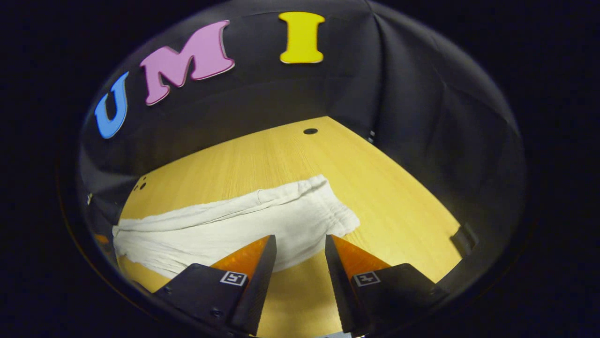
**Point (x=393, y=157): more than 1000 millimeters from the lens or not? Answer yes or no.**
no

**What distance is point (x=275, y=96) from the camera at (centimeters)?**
approximately 50 centimeters

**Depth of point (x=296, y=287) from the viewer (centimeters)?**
approximately 15 centimeters

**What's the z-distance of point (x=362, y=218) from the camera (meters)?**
approximately 0.23 meters

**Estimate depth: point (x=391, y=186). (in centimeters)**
approximately 28 centimeters

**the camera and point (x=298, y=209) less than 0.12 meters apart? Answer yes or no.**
no

